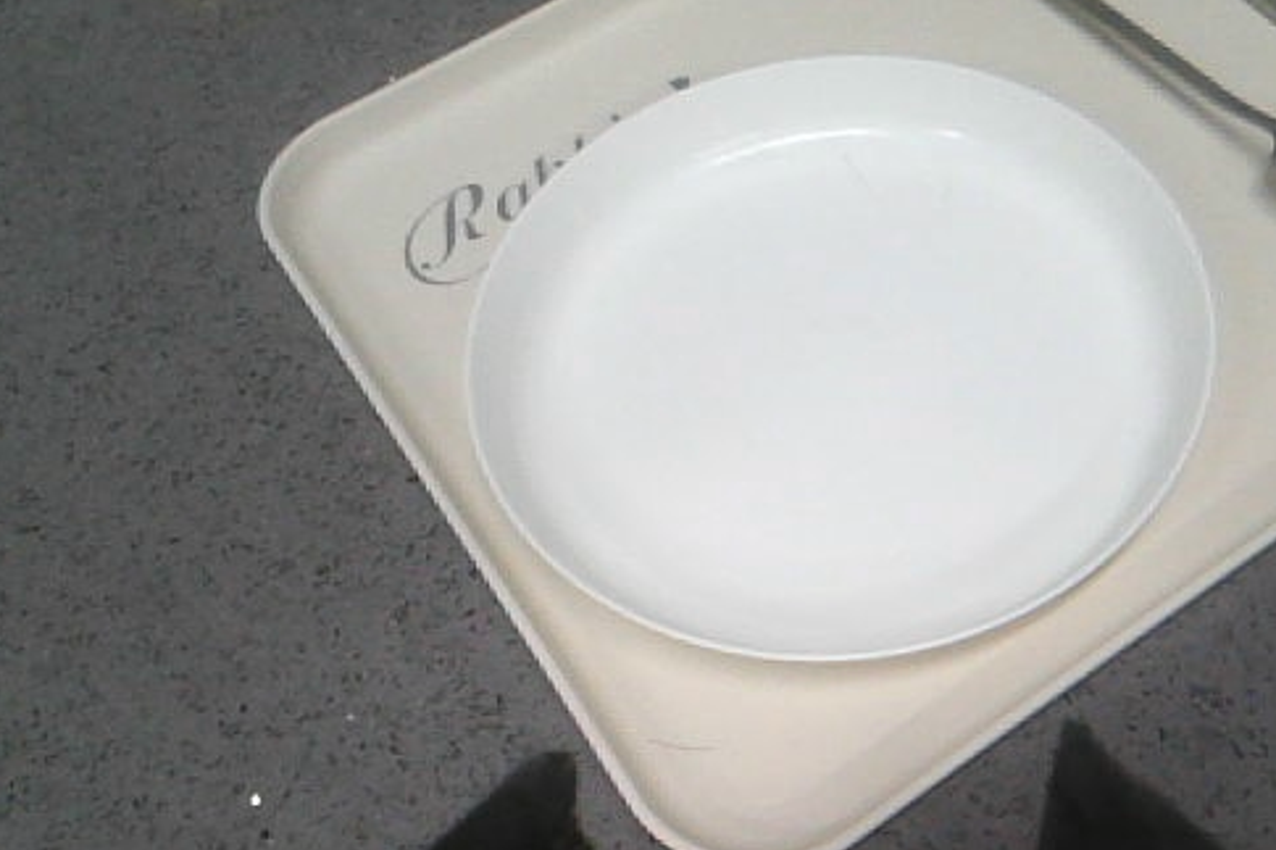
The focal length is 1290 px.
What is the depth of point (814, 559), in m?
0.309
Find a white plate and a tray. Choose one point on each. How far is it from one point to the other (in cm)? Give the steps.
White plate: pixel (840, 346), depth ~ 33.9 cm
Tray: pixel (759, 767), depth ~ 28.7 cm
Gap in the image plane ~ 10.4 cm
Depth gap = 33.9 - 28.7 = 5.2 cm
Total distance = sqrt(gap in the image plane**2 + depth gap**2) = sqrt(10.4**2 + 5.2**2) = 11.6 cm
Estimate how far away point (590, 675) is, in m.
0.301
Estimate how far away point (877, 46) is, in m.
0.396
